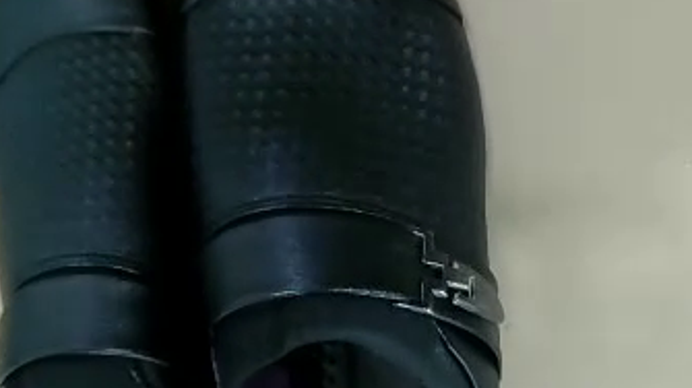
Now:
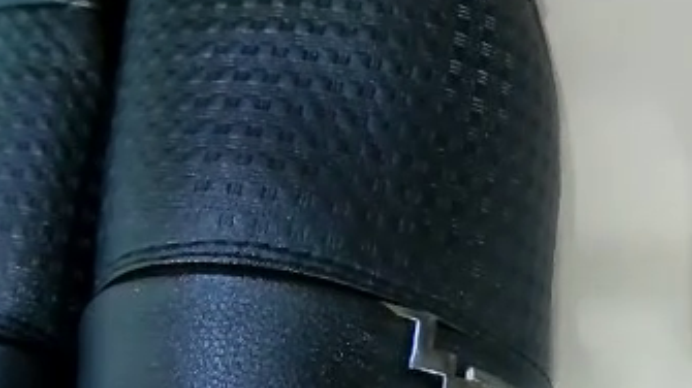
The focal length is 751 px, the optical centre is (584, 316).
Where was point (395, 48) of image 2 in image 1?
[386, 68]
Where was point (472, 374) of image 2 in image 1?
[457, 265]
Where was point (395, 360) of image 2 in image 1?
[415, 258]
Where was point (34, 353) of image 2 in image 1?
[147, 282]
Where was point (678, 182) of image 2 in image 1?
[561, 140]
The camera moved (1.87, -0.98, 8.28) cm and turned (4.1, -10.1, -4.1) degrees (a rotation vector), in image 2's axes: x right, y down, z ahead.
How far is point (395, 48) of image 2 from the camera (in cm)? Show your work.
Same point in image 1: (386, 68)
Lens distortion: too large to triangulate
Estimated depth: about 12.2 cm
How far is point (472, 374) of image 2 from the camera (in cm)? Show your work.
Same point in image 1: (457, 265)
Lens distortion: small
With the camera's turn undone = (457, 265) rotated by (-4.1, 10.1, 4.1) degrees = (593, 315)
Parallax in x = 593 - 472 = 121 px
Pixels from centre = 593 - 584 = 9 px
Depth = (focal length * move right - pixels from centre * move ahead) / parallax = (751 * 1.87 - 9 * 8.28) / 121 = (1404.37 - 74.52) / 121 = 1329.85 / 121 = 11.0 cm
